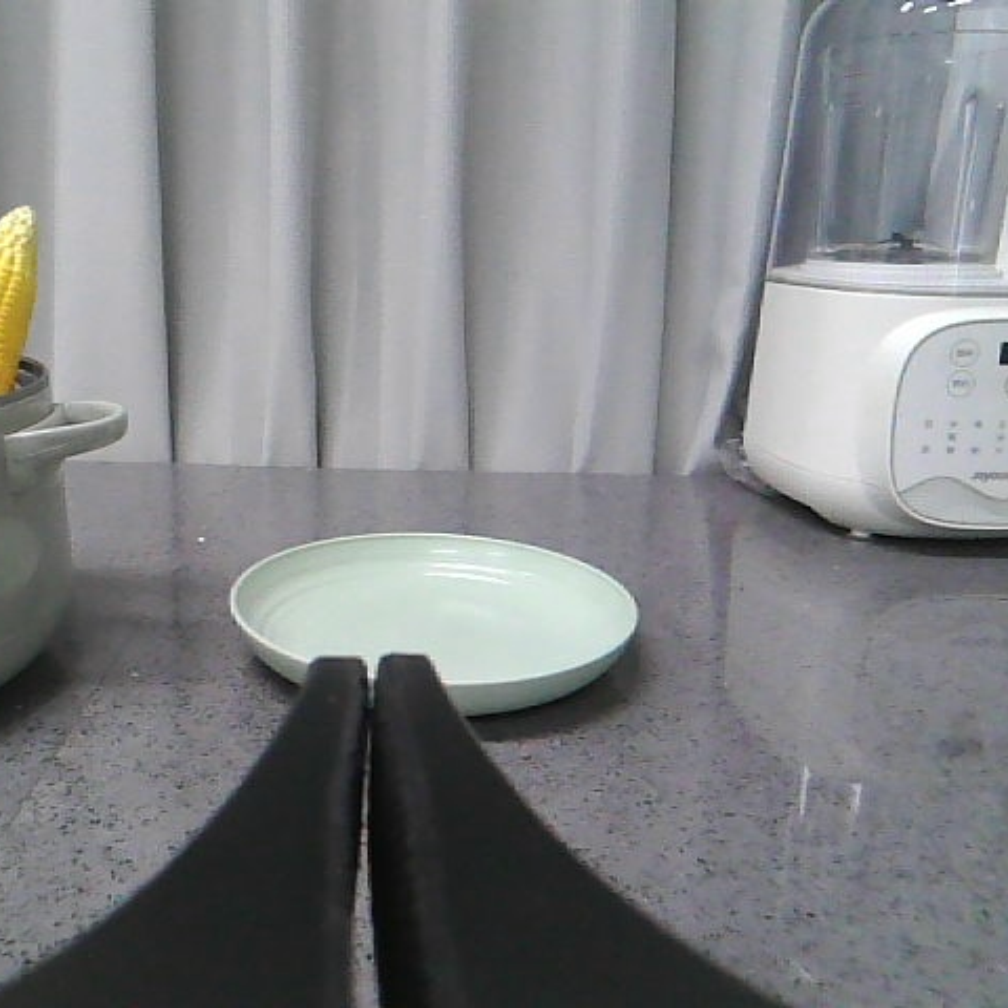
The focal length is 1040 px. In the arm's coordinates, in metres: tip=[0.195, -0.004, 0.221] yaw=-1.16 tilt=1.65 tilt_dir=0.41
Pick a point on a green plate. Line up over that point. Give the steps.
Green plate: at (437, 599)
Spot straight below the gripper: below the picture
Offset right in the picture ≈ 0.039 m
Offset up in the picture ≈ 0.410 m
Picture right, in the arm's axes = (cos(yaw), sin(yaw)) = (cos(-1.16), sin(-1.16)) = (0.399, -0.917)
Picture up, in the arm's axes = (-sin(yaw), cos(yaw)) = (0.917, 0.399)
Move = offset right × picture right + offset up × picture up = 0.039 × (0.399, -0.917) + 0.410 × (0.917, 0.399) = (0.392, 0.128) m
New position = tip + move = (0.195, -0.004) + (0.392, 0.128) = (0.587, 0.124) m
Length of the move = √(0.392² + 0.128²) = 0.412 m
Lined up already (within 0.02 m)? 0.412 ≥ 0.02, so no
